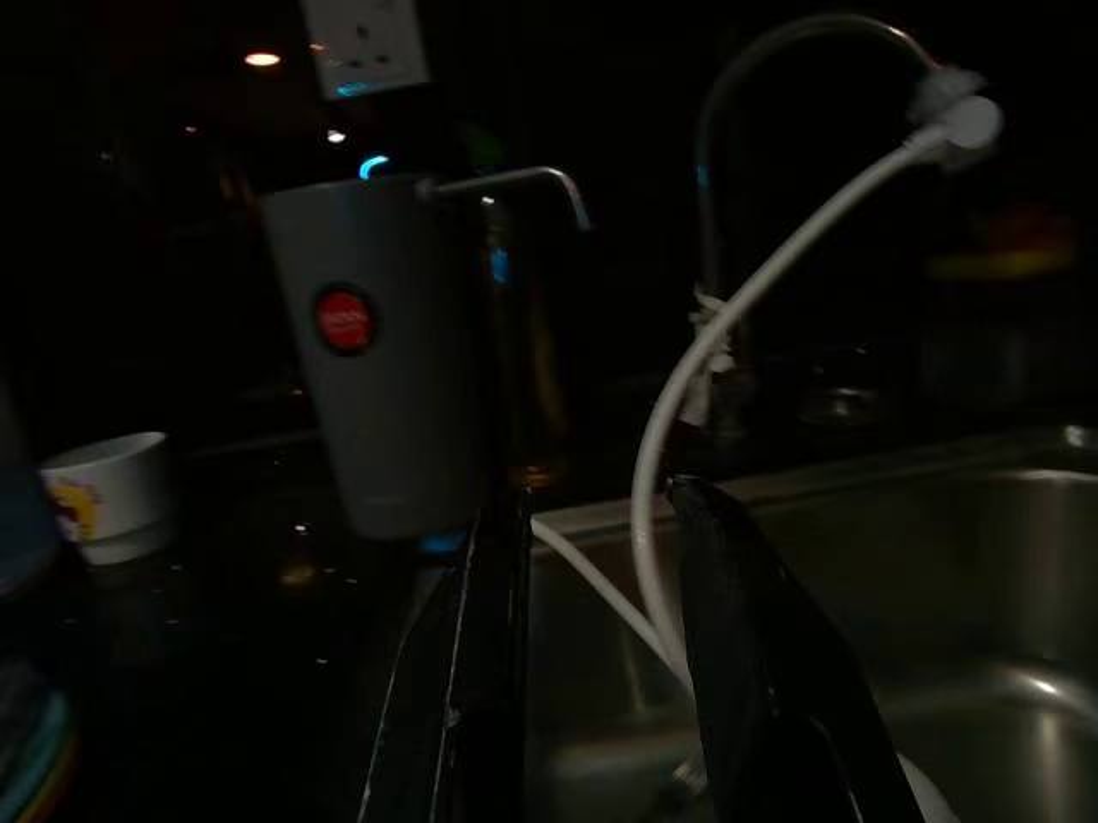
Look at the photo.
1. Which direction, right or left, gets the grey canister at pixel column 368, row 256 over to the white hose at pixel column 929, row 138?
right
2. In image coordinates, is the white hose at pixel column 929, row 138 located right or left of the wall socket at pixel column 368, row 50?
right
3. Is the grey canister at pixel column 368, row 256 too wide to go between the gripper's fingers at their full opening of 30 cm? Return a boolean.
False
